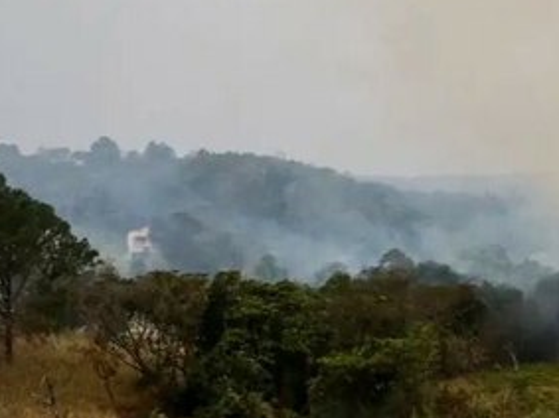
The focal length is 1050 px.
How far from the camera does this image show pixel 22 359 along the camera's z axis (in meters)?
27.3

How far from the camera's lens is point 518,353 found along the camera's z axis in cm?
3471

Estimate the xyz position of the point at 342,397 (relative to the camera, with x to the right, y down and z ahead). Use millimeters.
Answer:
(1186, 3501, 19660)

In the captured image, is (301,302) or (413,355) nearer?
(413,355)

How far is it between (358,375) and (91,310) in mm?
6694

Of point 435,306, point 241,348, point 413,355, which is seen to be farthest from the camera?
point 435,306

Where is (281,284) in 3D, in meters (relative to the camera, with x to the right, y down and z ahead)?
(0.06, 1.83, 25.54)

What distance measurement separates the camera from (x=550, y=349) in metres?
35.4

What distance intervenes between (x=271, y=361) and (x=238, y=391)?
1590 mm

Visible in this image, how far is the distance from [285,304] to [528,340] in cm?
1391

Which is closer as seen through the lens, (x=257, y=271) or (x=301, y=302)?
(x=301, y=302)

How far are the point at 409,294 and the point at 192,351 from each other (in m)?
6.53

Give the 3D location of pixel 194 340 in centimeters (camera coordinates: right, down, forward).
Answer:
(-184, 287, 2334)

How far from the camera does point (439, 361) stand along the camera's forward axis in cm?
2442

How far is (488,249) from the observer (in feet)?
185

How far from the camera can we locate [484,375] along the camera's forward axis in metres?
30.1

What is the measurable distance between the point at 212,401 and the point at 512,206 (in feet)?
166

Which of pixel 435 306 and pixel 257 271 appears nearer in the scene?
pixel 435 306

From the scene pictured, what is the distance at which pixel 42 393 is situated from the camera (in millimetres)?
23152

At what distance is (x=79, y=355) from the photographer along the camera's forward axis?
84.1 feet

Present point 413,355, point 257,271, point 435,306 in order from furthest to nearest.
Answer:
point 257,271 → point 435,306 → point 413,355

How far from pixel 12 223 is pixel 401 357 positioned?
10.3m

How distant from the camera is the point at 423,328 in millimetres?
21677
